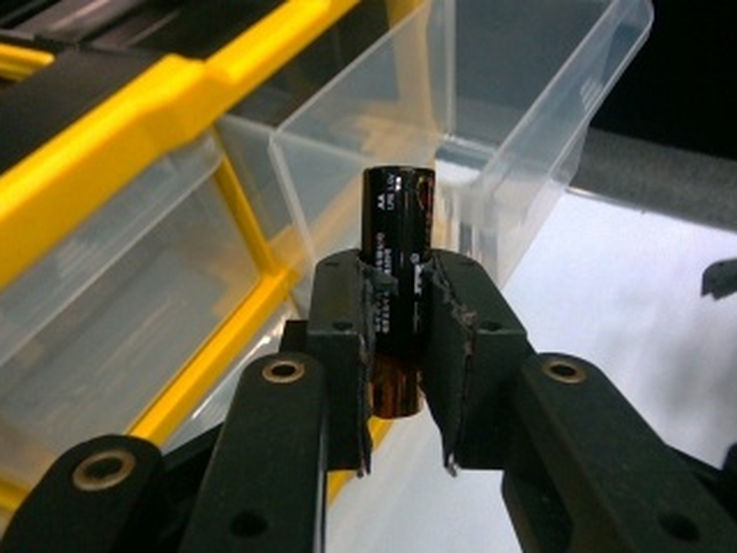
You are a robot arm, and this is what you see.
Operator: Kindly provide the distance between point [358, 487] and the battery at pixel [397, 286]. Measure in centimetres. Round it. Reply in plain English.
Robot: A string stretched from point [358, 487] to the battery at pixel [397, 286] would measure 31 cm.
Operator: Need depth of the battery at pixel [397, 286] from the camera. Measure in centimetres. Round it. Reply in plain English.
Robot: The distance between the lens and the battery at pixel [397, 286] is 9 cm.
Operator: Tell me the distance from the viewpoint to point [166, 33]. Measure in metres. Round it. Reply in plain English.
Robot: Point [166, 33] is at a depth of 0.18 m.
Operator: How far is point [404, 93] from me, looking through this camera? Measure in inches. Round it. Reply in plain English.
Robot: Point [404, 93] sits 8 in from the camera.
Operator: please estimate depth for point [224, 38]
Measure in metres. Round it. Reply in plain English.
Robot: From the lens, point [224, 38] is about 0.17 m away.
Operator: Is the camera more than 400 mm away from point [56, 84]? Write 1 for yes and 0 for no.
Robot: 0
